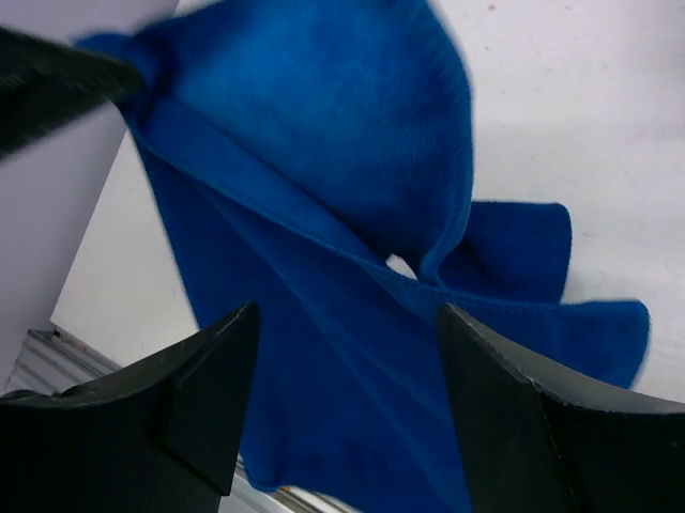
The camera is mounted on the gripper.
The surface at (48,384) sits 23.7 in from the camera.
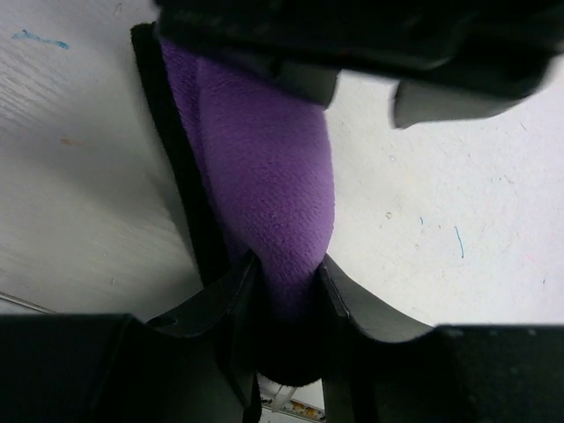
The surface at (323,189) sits 5.0 in from the camera.
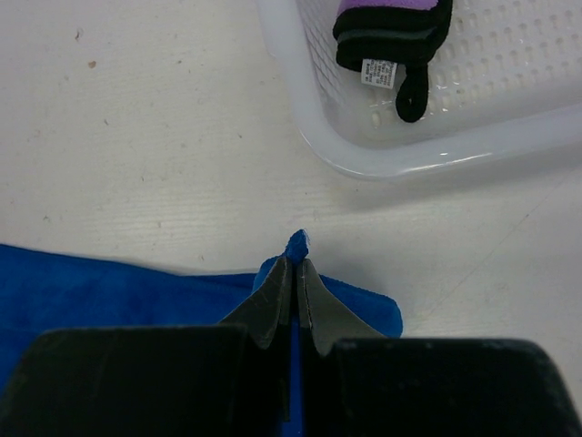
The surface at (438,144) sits 5.7 in from the camera.
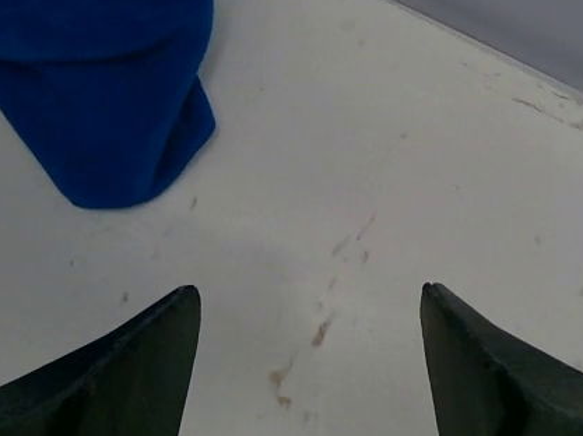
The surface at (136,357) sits 4.0 in from the camera.
